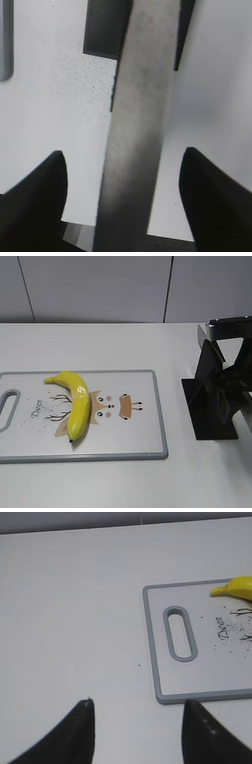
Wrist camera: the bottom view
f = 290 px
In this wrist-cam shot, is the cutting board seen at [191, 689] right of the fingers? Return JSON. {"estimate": true}
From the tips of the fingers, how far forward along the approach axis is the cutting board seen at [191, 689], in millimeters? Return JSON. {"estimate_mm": 232}
